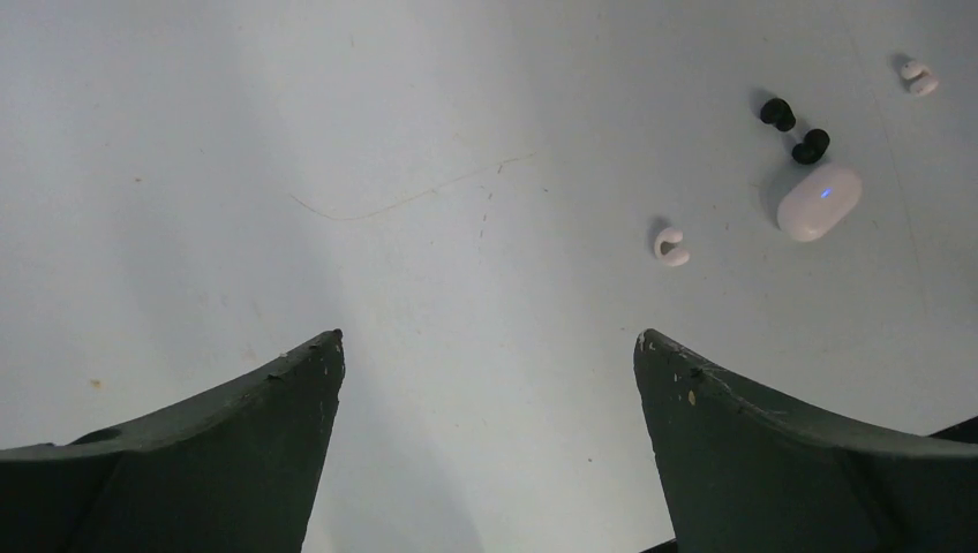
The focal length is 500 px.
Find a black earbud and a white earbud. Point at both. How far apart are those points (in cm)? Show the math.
Black earbud: pixel (810, 150), depth ≈ 37.0 cm
White earbud: pixel (674, 258), depth ≈ 36.3 cm
Gap in the image plane ≈ 13.4 cm
Depth gap = 37.0 − 36.3 = 0.7 cm
Straight-line distance = √(gap in the image plane² + depth gap²) = √(13.4² + 0.7²) = 13.4 cm
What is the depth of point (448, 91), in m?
0.334
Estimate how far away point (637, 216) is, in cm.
36.0
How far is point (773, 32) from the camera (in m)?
0.366
